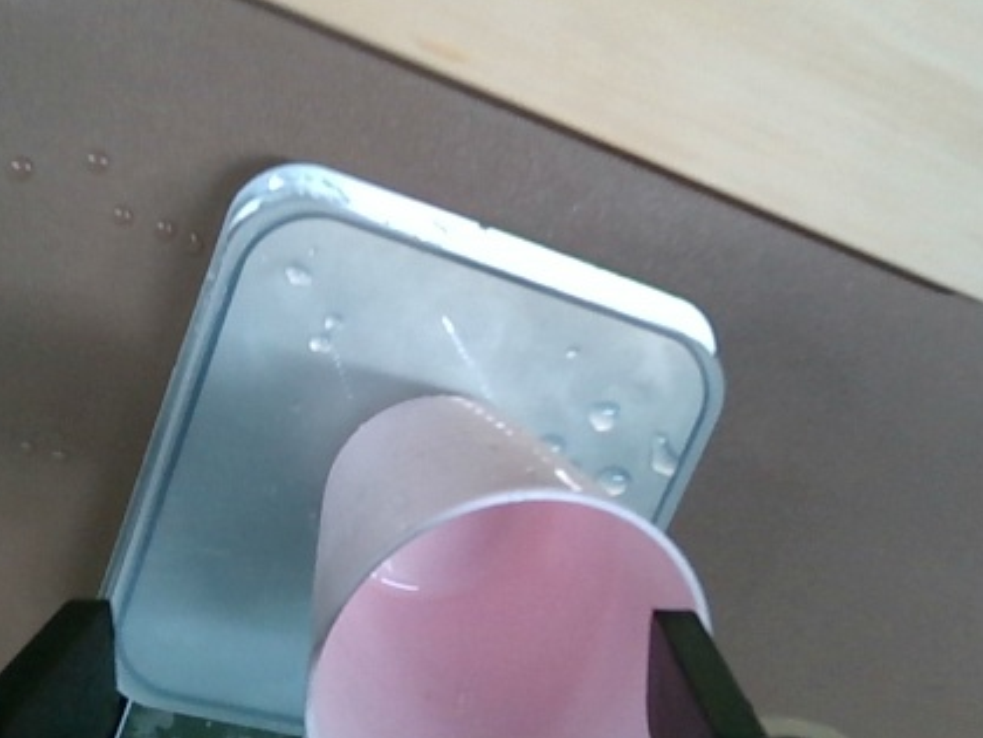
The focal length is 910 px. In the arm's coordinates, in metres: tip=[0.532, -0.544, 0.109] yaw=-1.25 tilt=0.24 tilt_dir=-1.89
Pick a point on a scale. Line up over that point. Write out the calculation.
Scale: pixel (246, 446)
Where the gripper would land: (332, 436)
Error right in the picture: about -0.024 m
Error up in the picture: about 0.013 m
Picture right, in the arm's axes = (cos(yaw), sin(yaw)) = (cos(-1.25), sin(-1.25)) = (0.315, -0.949)
Picture up, in the arm's axes = (-sin(yaw), cos(yaw)) = (0.949, 0.315)
Move = error right * picture right + error up * picture up = -0.024 * (0.315, -0.949) + 0.013 * (0.949, 0.315) = (0.005, 0.027) m
New position = tip + move = (0.532, -0.544) + (0.005, 0.027) = (0.537, -0.517) m
Distance to move = sqrt(0.005^2 + 0.027^2) = 0.027 m
Already lined up (within 0.02 m)? 0.027 >= 0.02, so no
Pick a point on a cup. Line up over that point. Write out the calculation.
Cup: pixel (492, 680)
Where the gripper would land: (332, 436)
Error right in the picture: about 0.028 m
Error up in the picture: about -0.029 m
Picture right, in the arm's axes = (cos(yaw), sin(yaw)) = (cos(-1.25), sin(-1.25)) = (0.315, -0.949)
Picture up, in the arm's axes = (-sin(yaw), cos(yaw)) = (0.949, 0.315)
Move = error right * picture right + error up * picture up = 0.028 * (0.315, -0.949) + (-0.029) * (0.949, 0.315) = (-0.019, -0.036) m
New position = tip + move = (0.532, -0.544) + (-0.019, -0.036) = (0.513, -0.580) m
Distance to move = sqrt((-0.019)^2 + (-0.036)^2) = 0.041 m
Already lined up (within 0.02 m)? 0.041 >= 0.02, so no
